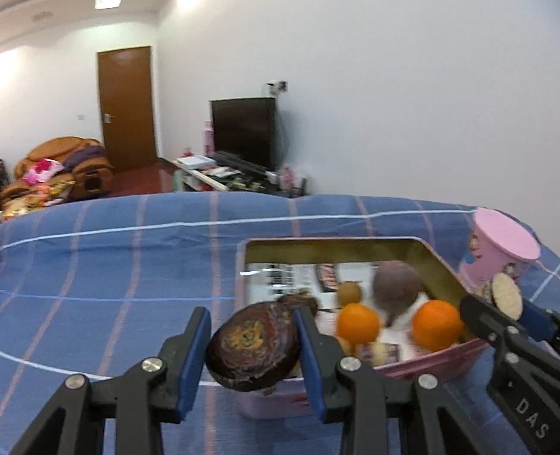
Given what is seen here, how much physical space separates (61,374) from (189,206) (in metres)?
0.226

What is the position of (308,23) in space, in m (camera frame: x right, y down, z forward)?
(0.198, -1.151, 1.165)

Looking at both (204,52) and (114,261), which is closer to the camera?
(114,261)

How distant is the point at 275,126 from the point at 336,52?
1.836 ft

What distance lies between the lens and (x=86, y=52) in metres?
2.505

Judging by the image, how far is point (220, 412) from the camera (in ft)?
0.454

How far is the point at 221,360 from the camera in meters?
0.090

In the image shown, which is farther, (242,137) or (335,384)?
(242,137)

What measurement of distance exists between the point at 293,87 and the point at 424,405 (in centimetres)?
162.3

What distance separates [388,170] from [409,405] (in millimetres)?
1190

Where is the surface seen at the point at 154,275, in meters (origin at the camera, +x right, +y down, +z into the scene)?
(-0.131, 0.050, 0.252)

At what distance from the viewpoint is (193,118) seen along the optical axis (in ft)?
8.618

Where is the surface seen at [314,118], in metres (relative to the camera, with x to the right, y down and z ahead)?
(0.202, -0.603, 1.370)

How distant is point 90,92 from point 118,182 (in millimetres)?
1559

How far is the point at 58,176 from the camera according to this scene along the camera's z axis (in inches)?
87.99

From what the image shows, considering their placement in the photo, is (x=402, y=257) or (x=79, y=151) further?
(x=79, y=151)

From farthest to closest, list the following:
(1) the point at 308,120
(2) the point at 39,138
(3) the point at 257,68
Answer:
(2) the point at 39,138
(3) the point at 257,68
(1) the point at 308,120

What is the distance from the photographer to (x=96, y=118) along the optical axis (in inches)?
120.20

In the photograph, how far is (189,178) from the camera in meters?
2.104

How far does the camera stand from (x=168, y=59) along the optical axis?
2890 mm

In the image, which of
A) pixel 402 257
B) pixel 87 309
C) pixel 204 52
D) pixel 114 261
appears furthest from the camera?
pixel 204 52

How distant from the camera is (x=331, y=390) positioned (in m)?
0.068

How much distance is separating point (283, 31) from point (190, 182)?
139.5 cm
